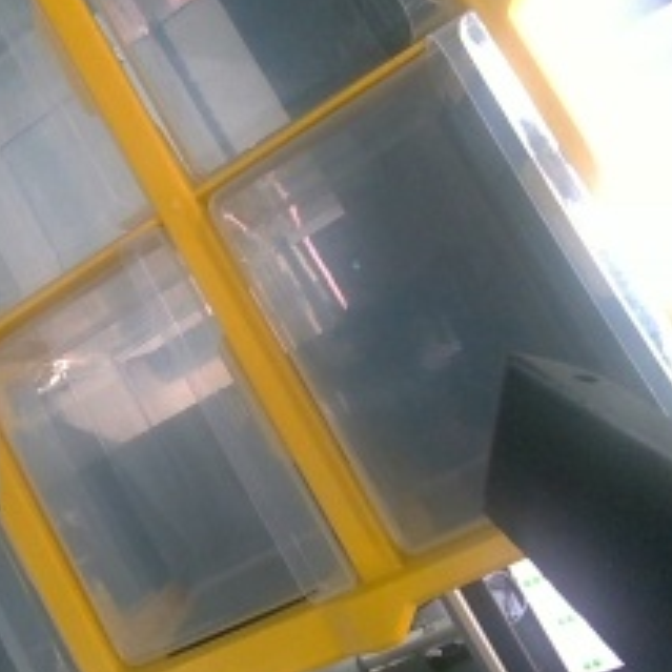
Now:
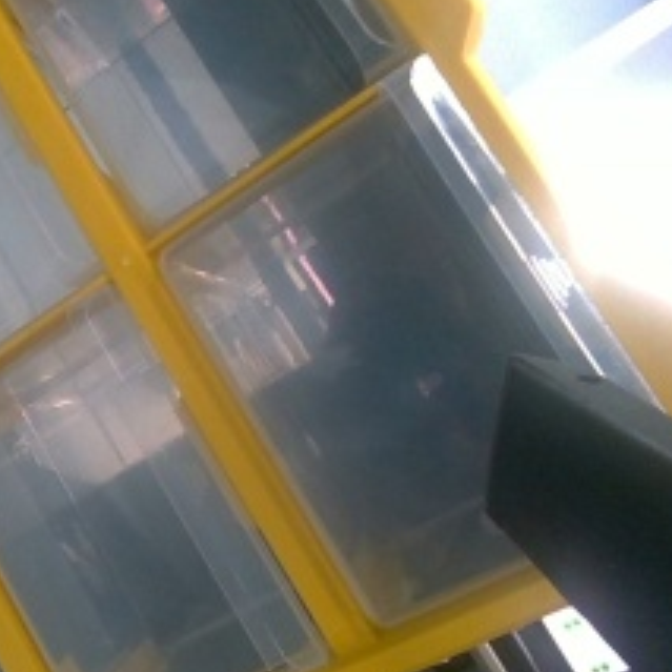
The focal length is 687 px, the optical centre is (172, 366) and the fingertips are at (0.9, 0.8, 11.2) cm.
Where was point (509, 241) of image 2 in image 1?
[548, 190]
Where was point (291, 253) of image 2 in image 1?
[333, 206]
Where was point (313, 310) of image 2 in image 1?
[353, 261]
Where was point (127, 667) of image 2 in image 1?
[161, 597]
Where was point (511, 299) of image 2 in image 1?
[550, 256]
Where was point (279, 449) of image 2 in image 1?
[318, 392]
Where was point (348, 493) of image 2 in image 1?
[383, 434]
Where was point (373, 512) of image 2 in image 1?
[406, 457]
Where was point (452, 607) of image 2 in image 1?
[478, 533]
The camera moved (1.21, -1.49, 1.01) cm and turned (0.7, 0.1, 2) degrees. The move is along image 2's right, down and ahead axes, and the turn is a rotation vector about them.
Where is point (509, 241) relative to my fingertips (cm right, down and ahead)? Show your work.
Same point in image 1: (548, 190)
Lens distortion: small
With the camera's turn undone = (548, 190) rotated by (-0.7, -0.1, -2) degrees = (539, 186)
Shift in y = 186 - 241 = -55 px
Pixels from centre = 186 - 366 = -180 px
Depth = (focal length · move down - pixels from centre · move ahead) / shift = (687 · (-1.49) - (-180) · 1.01) / (-55) = (-1023.63 - (-181.8)) / (-55) = -841.83 / (-55) = 15.3 cm
Right of the camera = (x - centre x) · depth / focal length = (509 - 172) · 15.3 / 687 = 7.5 cm
Down from the camera = (y - centre y) · depth / focal length = (241 - 366) · 15.3 / 687 = -2.8 cm
From the fingertips = (right, down, depth) - fingertips = (7.5, -2.8, 15.3) - (0.9, 0.8, 11.2) = (6.6, -3.6, 4.1) cm
Would the fingertips close on that exact spot? no
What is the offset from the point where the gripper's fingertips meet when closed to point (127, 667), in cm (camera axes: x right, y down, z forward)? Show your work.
Same point in image 1: (161, 597)
Lens distortion: small
With the camera's turn undone = (161, 597) rotated by (-0.7, -0.1, -2) degrees = (168, 607)
Shift in y = 607 - 667 = -60 px
Pixels from centre = 607 - 366 = 241 px
Depth = (focal length · move down - pixels from centre · move ahead) / shift = (687 · (-1.49) - 241 · 1.01) / (-60) = (-1023.63 - 243.41) / (-60) = -1267.04 / (-60) = 21.1 cm
Right of the camera = (x - centre x) · depth / focal length = (127 - 172) · 21.1 / 687 = -1.4 cm
Down from the camera = (y - centre y) · depth / focal length = (667 - 366) · 21.1 / 687 = 9.2 cm
From the fingertips = (right, down, depth) - fingertips = (-1.4, 9.2, 21.1) - (0.9, 0.8, 11.2) = (-2.3, 8.4, 9.9) cm
Would the fingertips close on that exact spot? no
